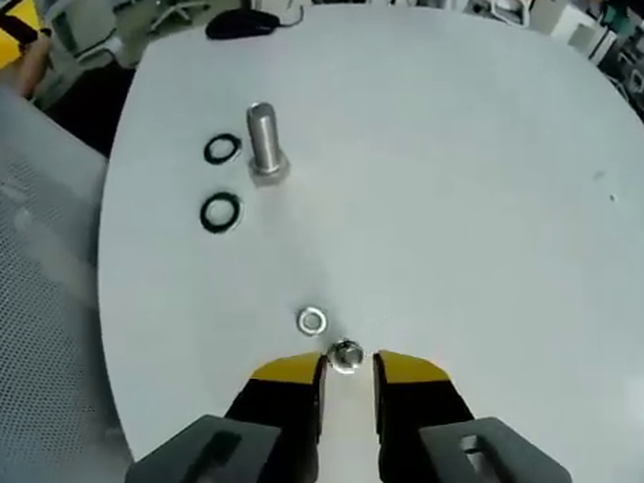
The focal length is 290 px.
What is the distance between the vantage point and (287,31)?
0.327 metres

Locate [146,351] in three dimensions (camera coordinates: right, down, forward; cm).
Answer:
(-12.8, 8.1, 16.9)

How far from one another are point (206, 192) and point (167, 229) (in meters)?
0.044

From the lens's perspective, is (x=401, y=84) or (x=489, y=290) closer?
(x=489, y=290)

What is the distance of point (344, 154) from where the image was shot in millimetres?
236

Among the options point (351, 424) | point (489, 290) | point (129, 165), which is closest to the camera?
point (351, 424)

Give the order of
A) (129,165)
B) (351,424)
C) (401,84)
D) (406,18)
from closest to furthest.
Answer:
(351,424) < (129,165) < (401,84) < (406,18)

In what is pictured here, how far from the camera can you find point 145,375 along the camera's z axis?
0.531 ft

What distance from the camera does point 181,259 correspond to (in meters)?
0.197

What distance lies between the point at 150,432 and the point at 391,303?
20.3 cm

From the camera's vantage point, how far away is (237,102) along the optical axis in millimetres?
262

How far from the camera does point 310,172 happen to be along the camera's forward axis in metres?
0.228

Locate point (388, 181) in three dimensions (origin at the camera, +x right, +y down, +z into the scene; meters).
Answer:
(0.055, -0.049, 0.226)

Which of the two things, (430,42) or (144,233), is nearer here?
(144,233)

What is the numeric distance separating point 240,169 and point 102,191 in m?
0.162

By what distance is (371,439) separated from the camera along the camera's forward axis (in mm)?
152

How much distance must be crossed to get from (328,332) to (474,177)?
0.612ft

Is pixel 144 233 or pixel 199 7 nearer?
pixel 144 233

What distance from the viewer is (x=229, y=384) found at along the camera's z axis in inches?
6.47

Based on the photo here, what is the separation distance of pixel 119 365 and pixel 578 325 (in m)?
0.389

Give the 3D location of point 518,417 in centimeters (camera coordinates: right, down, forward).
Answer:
(14.8, 14.0, 15.1)

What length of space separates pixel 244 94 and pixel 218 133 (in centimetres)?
6.0

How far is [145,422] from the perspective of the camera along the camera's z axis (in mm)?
147
